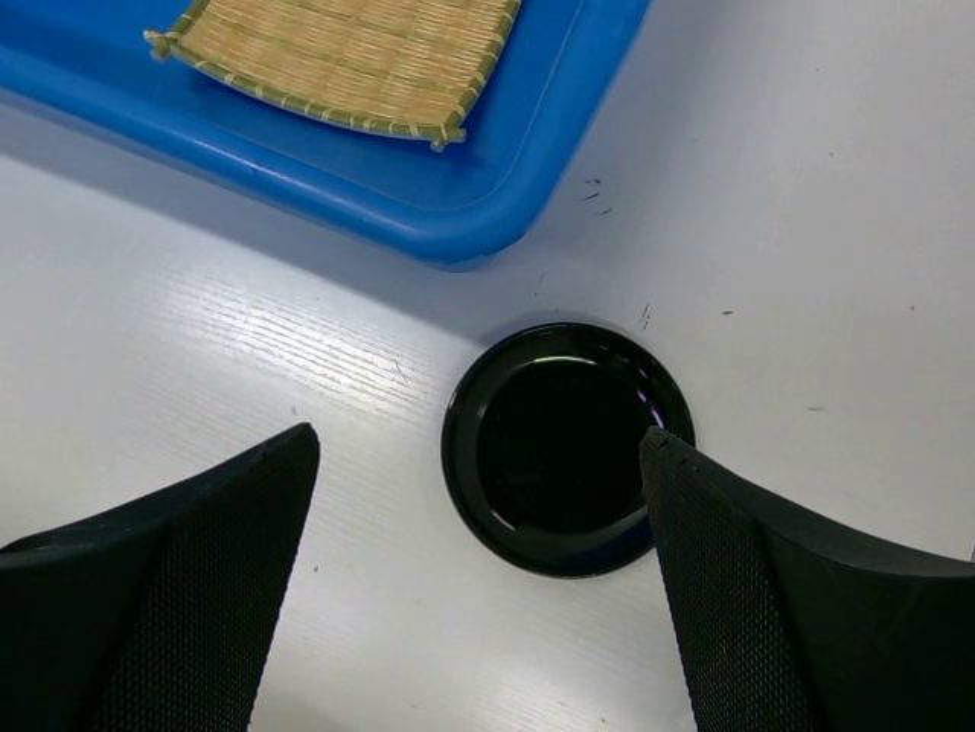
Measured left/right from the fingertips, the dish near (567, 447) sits 45 mm right.
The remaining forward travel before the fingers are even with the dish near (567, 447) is 110 mm.
